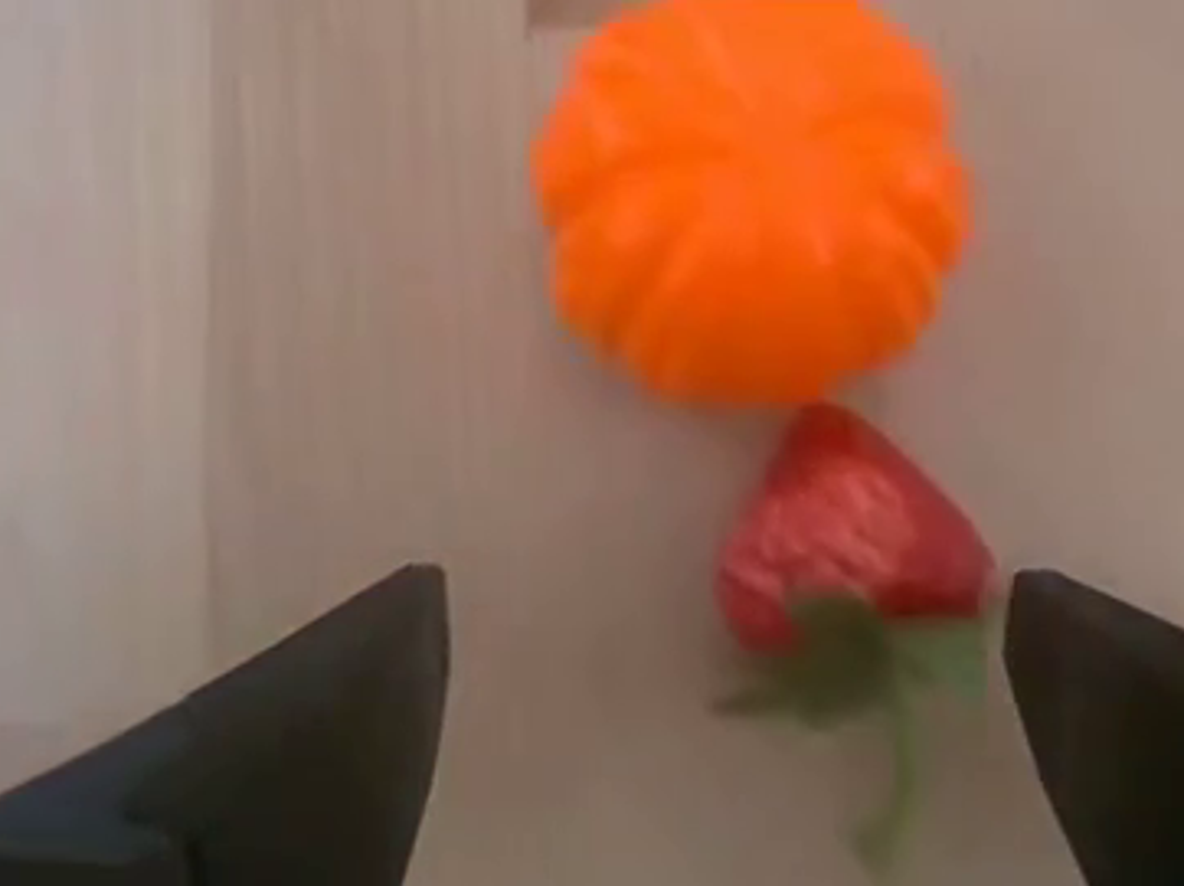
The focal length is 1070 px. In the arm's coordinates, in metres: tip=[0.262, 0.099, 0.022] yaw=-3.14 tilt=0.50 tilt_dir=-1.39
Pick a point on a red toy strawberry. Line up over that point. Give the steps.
Red toy strawberry: pixel (855, 583)
Going straight down, the gripper lands at: (749, 620)
Gap right in the image ≈ 0.012 m
Gap up in the image ≈ 0.004 m
Image right, in the arm's axes = (cos(yaw), sin(yaw)) = (cos(-3.14), sin(-3.14)) = (-1.000, -0.002)
Image up, in the arm's axes = (-sin(yaw), cos(yaw)) = (0.002, -1.000)
Move = gap right * image right + gap up * image up = 0.012 * (-1.000, -0.002) + 0.004 * (0.002, -1.000) = (-0.012, -0.004) m
Goal = tip + move = (0.262, 0.099) + (-0.012, -0.004) = (0.250, 0.095) m
Distance to move = sqrt((-0.012)^2 + (-0.004)^2) = 0.013 m
Lined up already (within 0.02 m)? 0.013 < 0.02, so yes
